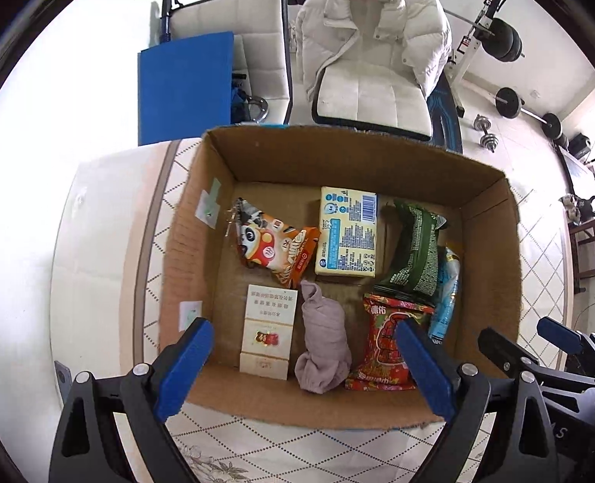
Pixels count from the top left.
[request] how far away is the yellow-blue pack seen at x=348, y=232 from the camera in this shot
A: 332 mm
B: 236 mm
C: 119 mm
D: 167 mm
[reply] B
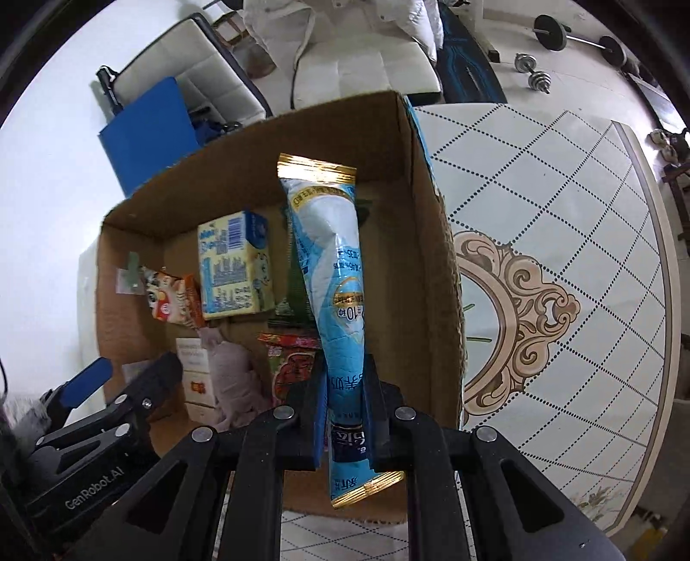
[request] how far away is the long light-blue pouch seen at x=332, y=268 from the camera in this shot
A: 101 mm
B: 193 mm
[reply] A
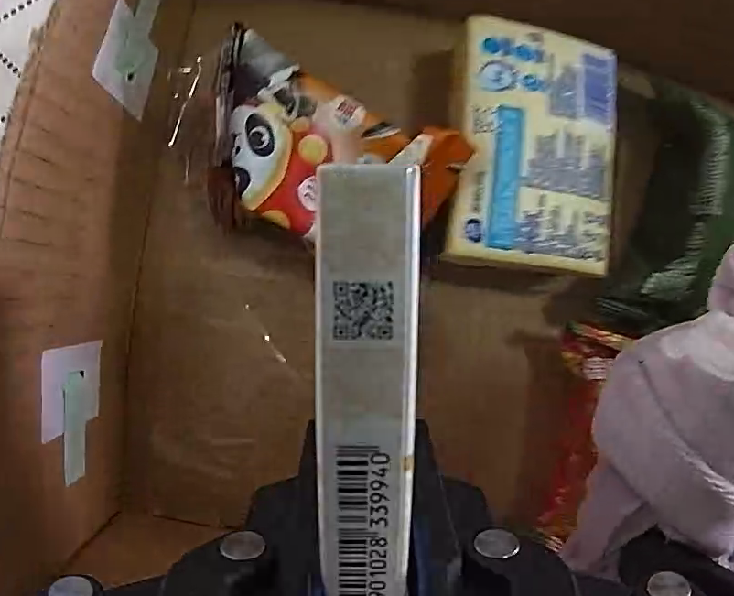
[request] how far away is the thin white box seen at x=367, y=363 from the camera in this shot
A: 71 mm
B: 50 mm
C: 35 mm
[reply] A
